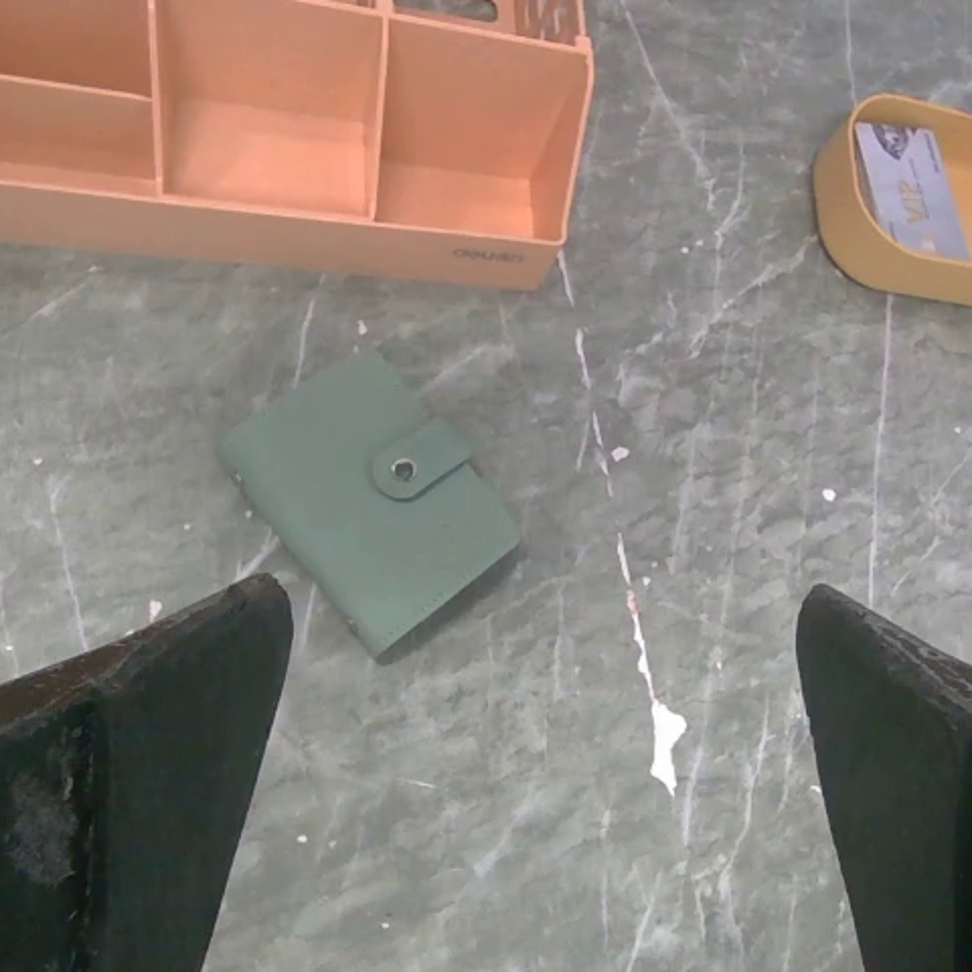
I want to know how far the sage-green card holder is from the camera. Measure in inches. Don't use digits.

fourteen inches

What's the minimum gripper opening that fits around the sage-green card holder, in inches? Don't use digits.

four inches

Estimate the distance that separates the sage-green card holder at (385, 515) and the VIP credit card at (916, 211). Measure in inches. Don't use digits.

thirteen inches

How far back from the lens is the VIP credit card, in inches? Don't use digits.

nineteen inches

